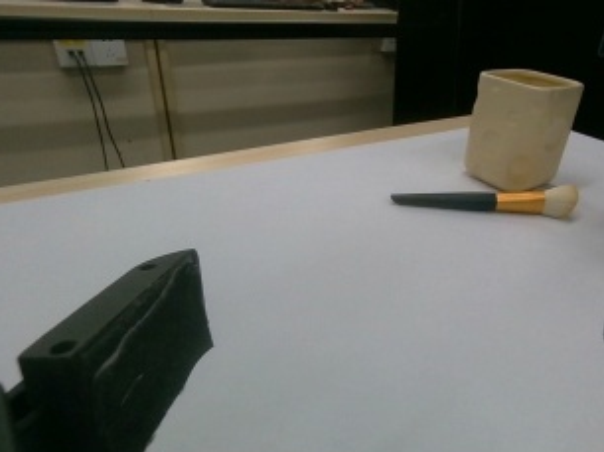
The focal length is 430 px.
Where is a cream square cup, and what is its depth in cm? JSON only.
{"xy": [528, 99], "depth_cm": 39.3}
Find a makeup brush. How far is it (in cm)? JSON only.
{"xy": [553, 202], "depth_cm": 39.6}
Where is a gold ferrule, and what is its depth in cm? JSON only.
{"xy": [524, 202], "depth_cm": 40.0}
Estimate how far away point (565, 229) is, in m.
0.387
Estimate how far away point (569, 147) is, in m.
0.594
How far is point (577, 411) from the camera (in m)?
0.219
